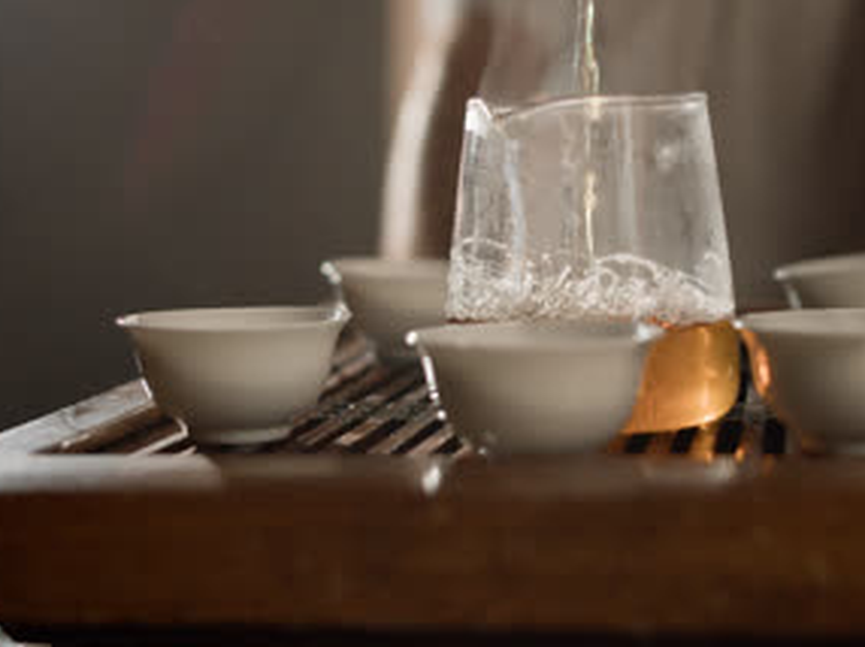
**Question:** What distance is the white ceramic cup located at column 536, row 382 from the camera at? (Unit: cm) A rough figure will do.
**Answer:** 54 cm

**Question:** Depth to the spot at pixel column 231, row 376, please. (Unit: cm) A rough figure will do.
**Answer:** 58 cm

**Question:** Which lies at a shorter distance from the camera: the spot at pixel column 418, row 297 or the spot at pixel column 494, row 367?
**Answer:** The spot at pixel column 494, row 367

